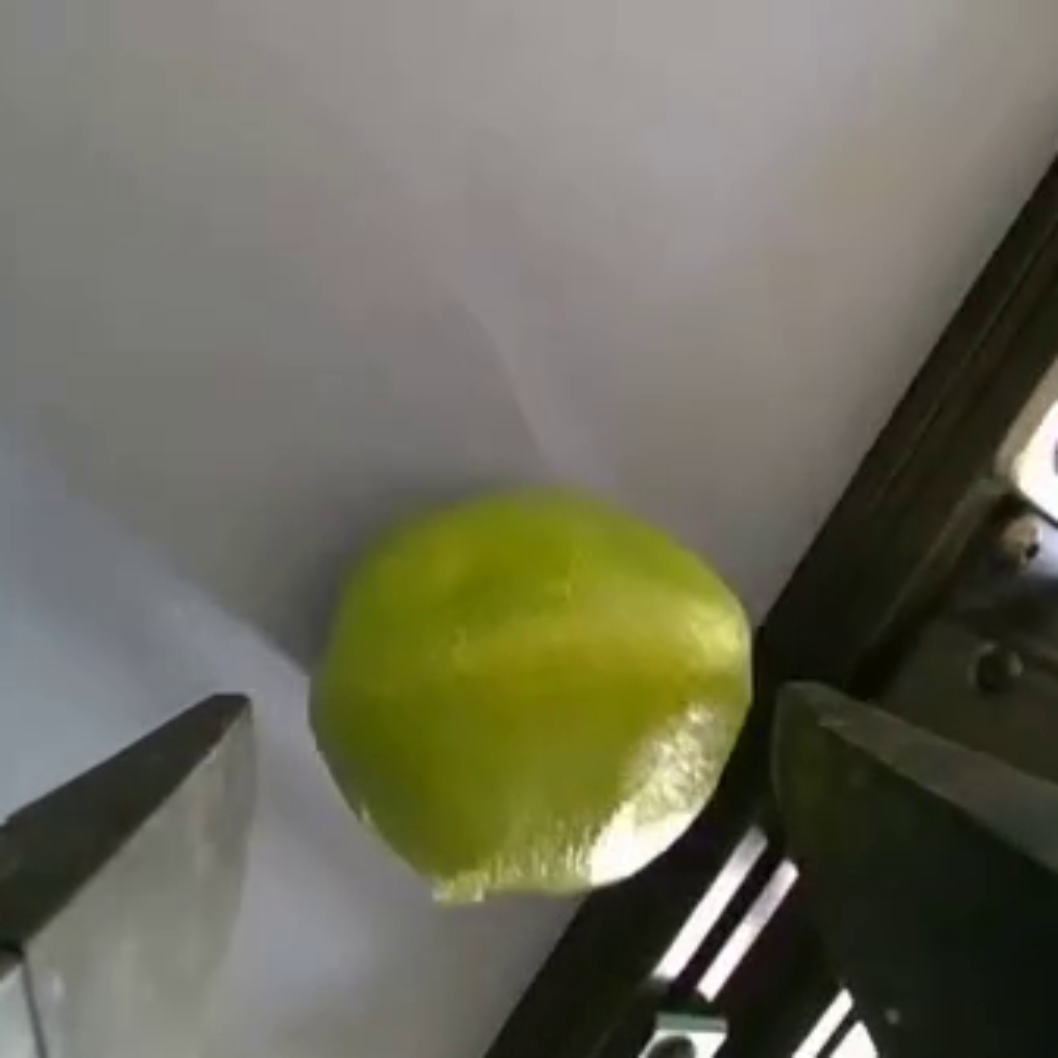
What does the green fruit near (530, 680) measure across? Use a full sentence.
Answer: The breadth of the green fruit near (530, 680) is about 4.9 cm.
